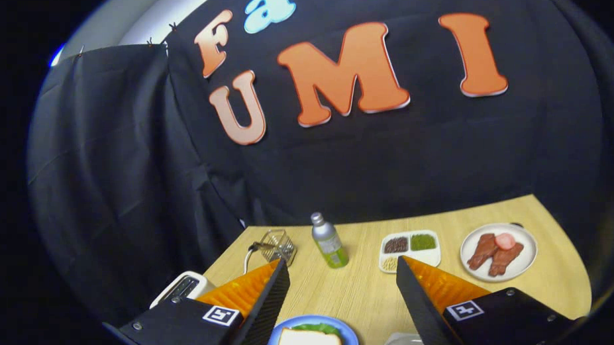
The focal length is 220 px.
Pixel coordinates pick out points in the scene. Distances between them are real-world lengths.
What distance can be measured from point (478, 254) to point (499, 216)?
0.201 metres

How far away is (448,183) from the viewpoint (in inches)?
21.52

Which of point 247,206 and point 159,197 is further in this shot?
point 247,206

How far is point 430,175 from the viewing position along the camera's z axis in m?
0.565

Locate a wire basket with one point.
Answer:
(277,246)

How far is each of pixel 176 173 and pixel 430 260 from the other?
3.933 feet

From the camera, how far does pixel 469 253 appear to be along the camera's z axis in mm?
365

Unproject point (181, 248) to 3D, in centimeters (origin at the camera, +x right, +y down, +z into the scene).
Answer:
(-67.5, 44.3, 93.3)

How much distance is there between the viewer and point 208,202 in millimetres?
1134

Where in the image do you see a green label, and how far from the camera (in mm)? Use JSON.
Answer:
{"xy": [336, 259], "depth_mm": 521}

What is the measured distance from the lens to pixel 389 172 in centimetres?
63.2

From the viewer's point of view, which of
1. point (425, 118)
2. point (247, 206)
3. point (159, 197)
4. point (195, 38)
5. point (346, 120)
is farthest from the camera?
point (247, 206)

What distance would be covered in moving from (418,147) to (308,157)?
370 mm

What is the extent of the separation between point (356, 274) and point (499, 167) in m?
0.533

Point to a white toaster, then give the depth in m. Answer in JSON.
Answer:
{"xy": [183, 288], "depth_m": 0.391}

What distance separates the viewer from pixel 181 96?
3.172ft

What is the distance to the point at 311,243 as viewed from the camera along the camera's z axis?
0.690 m

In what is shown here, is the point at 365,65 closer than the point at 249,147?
Yes

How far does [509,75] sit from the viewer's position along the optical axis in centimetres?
31.4

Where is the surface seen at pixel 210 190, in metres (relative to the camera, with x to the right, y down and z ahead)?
(-0.544, 0.112, 1.137)
